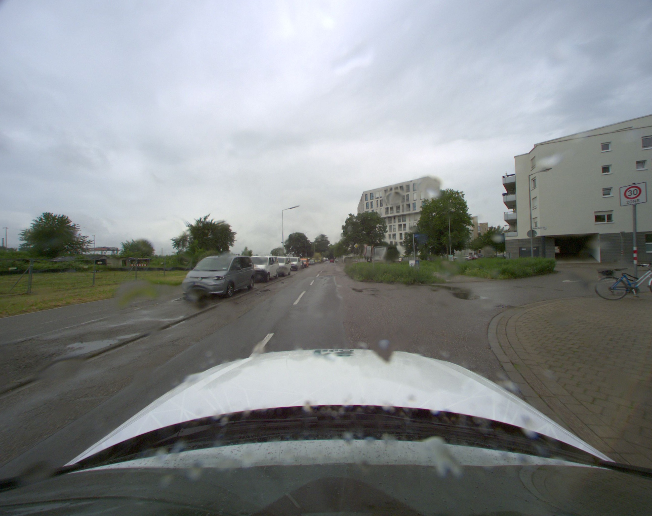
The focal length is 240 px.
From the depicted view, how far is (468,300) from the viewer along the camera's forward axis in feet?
26.9

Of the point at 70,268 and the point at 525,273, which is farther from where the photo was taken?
the point at 70,268

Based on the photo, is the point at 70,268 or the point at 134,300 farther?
the point at 70,268

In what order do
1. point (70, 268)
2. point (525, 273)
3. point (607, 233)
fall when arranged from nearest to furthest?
point (525, 273) → point (607, 233) → point (70, 268)

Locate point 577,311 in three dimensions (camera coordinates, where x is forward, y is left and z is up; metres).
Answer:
(6.03, -6.10, -1.34)

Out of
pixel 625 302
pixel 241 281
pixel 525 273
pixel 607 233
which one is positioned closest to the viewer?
pixel 625 302

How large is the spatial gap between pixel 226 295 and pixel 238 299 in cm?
61

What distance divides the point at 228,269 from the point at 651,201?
45.8 m

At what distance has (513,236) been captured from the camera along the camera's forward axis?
119ft

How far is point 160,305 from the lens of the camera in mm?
9047

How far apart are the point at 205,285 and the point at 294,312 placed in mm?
5268

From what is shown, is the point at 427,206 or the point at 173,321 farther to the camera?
the point at 427,206

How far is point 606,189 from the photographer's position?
3003 cm

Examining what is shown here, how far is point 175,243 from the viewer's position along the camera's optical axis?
53688 millimetres

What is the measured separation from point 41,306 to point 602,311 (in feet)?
56.7

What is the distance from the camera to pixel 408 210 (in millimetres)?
78515

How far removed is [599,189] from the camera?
30.0 metres

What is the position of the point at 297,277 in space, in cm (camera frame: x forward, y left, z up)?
(2289, 309, -188)

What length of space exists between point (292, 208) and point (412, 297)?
26838 millimetres

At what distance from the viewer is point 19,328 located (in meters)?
6.04

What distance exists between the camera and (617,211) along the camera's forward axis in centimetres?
2942

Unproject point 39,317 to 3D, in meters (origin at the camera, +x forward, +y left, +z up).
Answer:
(7.24, 8.65, -1.78)

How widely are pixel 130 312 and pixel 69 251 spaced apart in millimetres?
79761
